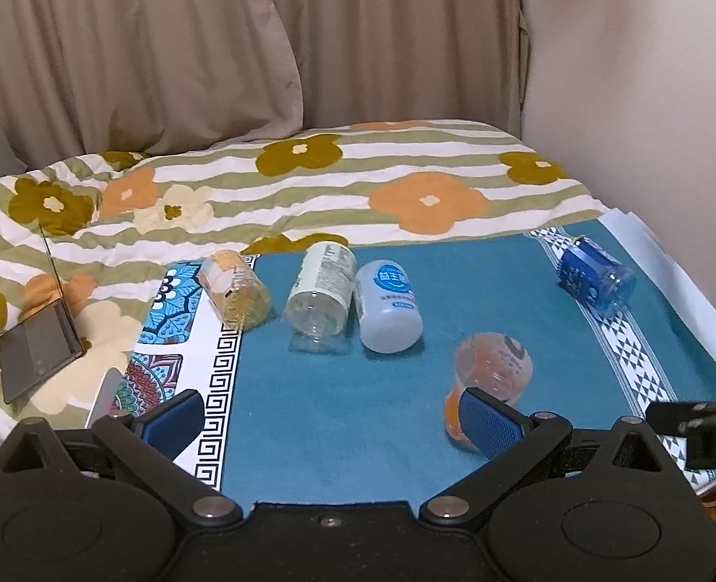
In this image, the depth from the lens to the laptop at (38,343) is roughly 649 mm.
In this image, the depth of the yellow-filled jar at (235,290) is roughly 394 mm.
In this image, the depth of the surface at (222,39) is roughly 1119 mm.
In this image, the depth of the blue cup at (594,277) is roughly 387 mm.
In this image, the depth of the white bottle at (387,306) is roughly 354 mm.
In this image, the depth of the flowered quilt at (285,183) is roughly 1051 mm.
